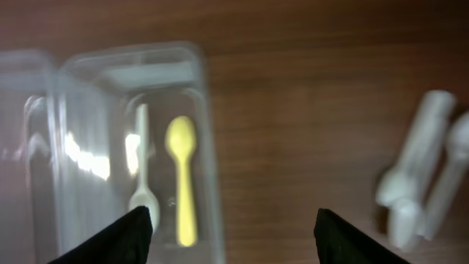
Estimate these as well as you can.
the yellow spoon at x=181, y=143 distance from fingertips ... 21 cm
finger-to-yellow handle gap ... 21 cm
